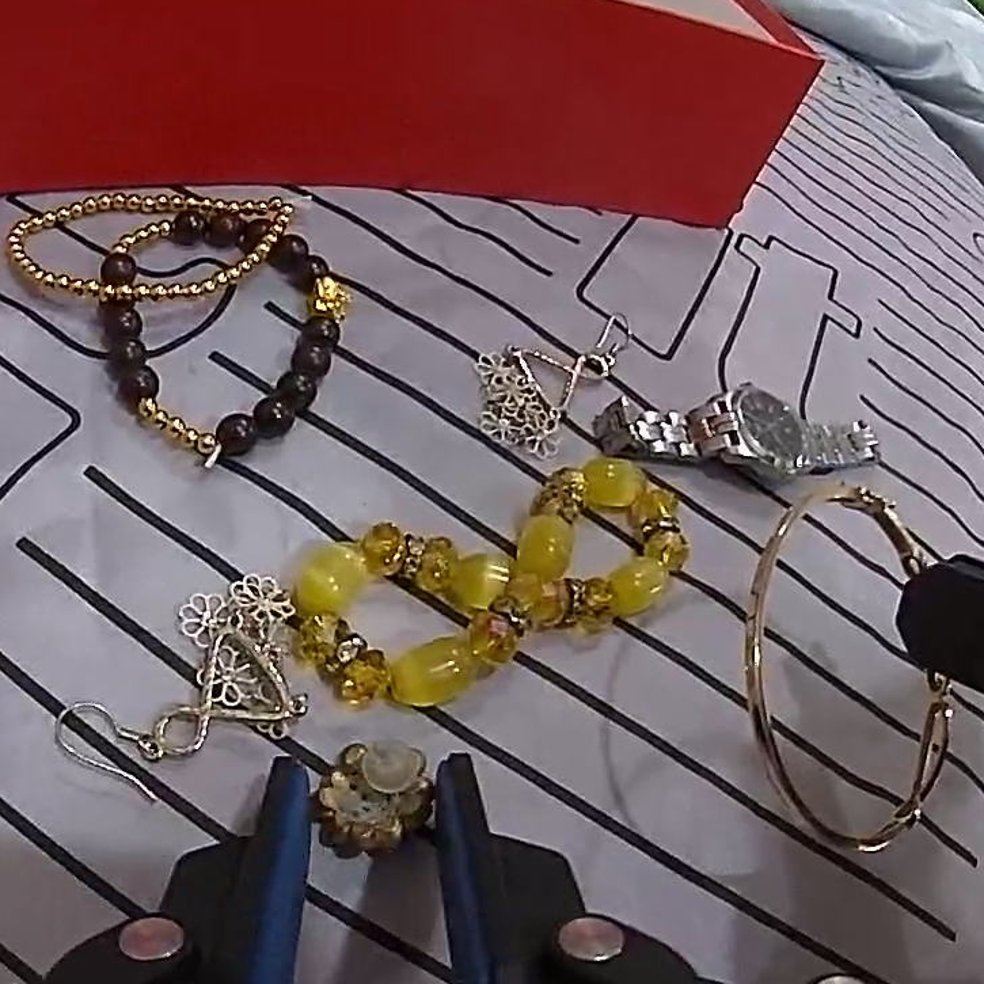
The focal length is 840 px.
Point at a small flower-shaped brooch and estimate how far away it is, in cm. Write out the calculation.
Location: (372, 802)
Opposite edges: (373, 741), (373, 855)
Size in pixels = 855 − 741 = 114 px
True size ≈ 1.8 cm
Distance from the camera = focal length × true size ÷ size in pixels = 840 × 1.8 ÷ 114 = 13.3 cm
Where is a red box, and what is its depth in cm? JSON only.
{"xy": [342, 76], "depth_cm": 16.5}
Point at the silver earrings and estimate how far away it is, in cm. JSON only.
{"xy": [525, 395], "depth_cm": 17.4}
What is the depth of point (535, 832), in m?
0.13
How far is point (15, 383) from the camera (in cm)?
15.2
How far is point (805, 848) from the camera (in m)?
0.14
